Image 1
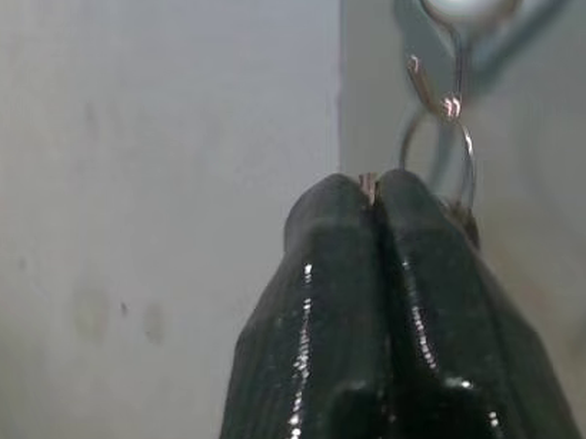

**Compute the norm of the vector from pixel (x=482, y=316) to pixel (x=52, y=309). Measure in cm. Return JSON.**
{"estimate_cm": 48.9}

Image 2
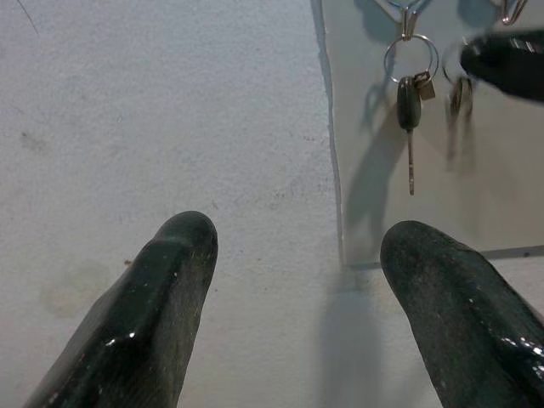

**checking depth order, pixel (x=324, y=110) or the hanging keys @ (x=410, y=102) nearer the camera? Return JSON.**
{"estimate": "hanging keys @ (x=410, y=102)"}

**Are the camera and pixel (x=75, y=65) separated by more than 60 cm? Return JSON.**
{"estimate": false}

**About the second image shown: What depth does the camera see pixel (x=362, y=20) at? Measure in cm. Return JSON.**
{"estimate_cm": 23.2}

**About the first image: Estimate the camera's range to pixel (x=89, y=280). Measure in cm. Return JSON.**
{"estimate_cm": 41.9}

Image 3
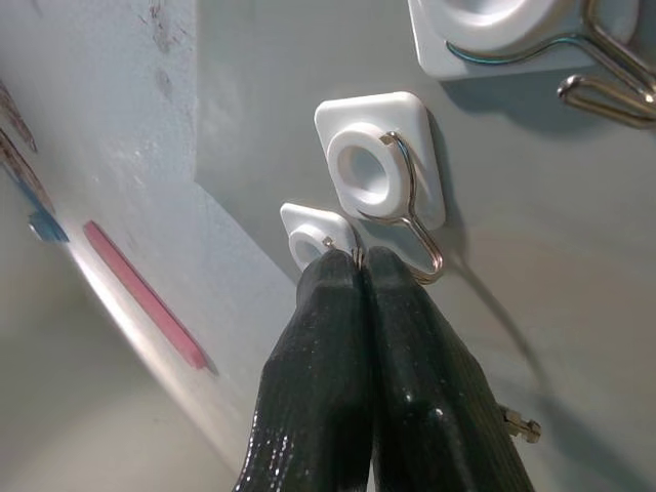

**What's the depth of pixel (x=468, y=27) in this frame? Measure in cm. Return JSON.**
{"estimate_cm": 7.9}

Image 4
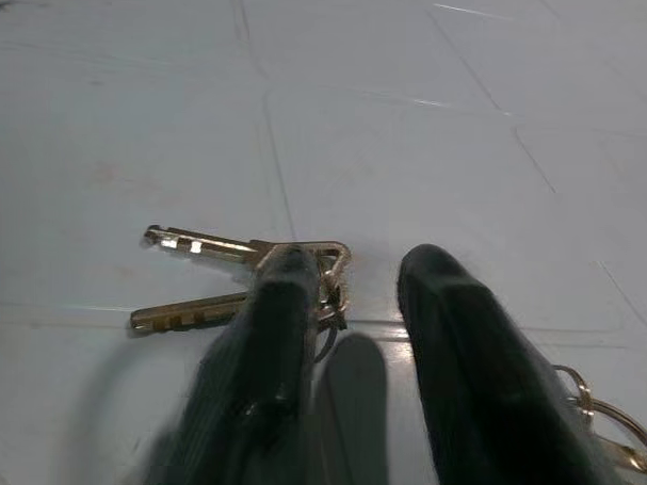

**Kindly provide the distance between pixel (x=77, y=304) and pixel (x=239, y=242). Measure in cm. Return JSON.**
{"estimate_cm": 4.4}

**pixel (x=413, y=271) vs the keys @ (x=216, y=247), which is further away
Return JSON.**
{"estimate": "keys @ (x=216, y=247)"}

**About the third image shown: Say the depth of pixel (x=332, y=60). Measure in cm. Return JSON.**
{"estimate_cm": 12.3}

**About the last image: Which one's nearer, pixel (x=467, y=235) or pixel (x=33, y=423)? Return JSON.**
{"estimate": "pixel (x=33, y=423)"}

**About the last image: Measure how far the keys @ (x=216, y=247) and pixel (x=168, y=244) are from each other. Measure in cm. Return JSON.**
{"estimate_cm": 1.3}

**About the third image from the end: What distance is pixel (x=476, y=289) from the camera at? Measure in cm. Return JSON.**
{"estimate_cm": 6.6}

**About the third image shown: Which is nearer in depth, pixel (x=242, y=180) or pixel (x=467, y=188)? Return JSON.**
{"estimate": "pixel (x=467, y=188)"}

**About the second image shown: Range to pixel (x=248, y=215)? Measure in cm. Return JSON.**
{"estimate_cm": 28.9}

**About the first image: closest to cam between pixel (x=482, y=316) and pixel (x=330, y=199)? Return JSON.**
{"estimate": "pixel (x=482, y=316)"}

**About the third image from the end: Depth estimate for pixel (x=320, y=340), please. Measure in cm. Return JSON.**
{"estimate_cm": 32.8}

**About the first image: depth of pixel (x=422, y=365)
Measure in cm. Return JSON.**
{"estimate_cm": 6.1}

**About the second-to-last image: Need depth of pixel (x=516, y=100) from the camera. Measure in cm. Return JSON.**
{"estimate_cm": 9.0}

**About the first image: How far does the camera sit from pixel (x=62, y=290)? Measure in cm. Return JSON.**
{"estimate_cm": 47.0}

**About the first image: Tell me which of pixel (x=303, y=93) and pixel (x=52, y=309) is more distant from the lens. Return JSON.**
{"estimate": "pixel (x=52, y=309)"}

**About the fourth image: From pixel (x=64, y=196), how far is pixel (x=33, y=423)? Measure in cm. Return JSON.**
{"estimate_cm": 6.4}

